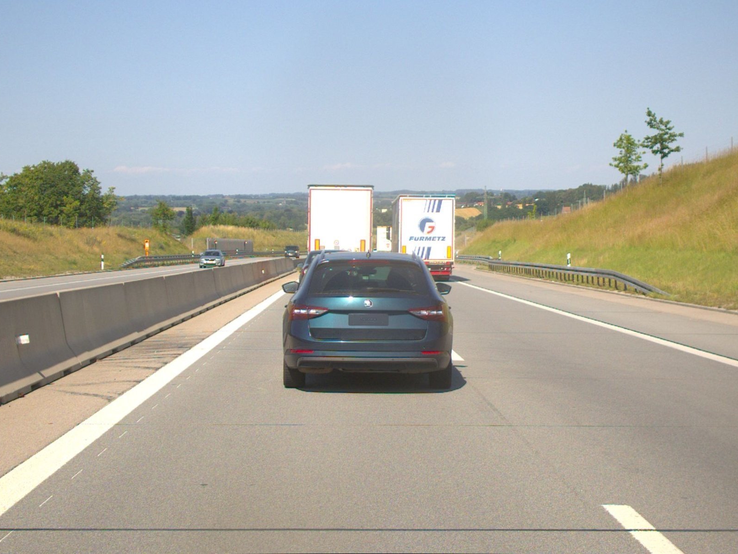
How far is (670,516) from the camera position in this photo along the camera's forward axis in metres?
8.95

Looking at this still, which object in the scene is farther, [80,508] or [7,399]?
[7,399]

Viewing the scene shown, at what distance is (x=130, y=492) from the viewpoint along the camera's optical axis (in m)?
9.64

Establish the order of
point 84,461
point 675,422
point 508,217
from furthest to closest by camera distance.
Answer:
point 508,217
point 675,422
point 84,461

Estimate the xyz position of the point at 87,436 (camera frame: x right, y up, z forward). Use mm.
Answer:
(-2226, -1247, 12493)

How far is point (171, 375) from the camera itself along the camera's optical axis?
18.2 metres

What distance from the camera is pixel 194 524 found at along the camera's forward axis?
341 inches

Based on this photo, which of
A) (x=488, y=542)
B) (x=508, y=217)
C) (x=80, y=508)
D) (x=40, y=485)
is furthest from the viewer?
(x=508, y=217)

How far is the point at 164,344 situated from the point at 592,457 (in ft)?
46.3

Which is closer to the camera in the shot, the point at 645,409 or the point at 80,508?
the point at 80,508

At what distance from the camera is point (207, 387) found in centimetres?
1681

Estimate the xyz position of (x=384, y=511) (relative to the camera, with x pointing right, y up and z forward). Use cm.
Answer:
(9, -135, 916)

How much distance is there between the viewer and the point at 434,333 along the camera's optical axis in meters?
14.6

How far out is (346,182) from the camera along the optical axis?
2424 inches

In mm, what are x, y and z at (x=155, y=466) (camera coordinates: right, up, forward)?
(-1464, -1287, 10853)

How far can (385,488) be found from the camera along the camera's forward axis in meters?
9.94

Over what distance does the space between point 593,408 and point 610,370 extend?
4806mm

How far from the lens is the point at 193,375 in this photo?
18204 millimetres

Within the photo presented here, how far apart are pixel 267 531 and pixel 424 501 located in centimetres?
138

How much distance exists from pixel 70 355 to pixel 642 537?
12.1 meters

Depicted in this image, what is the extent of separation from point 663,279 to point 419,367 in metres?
42.3

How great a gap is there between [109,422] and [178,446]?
1.85 m

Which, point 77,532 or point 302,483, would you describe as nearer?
point 77,532
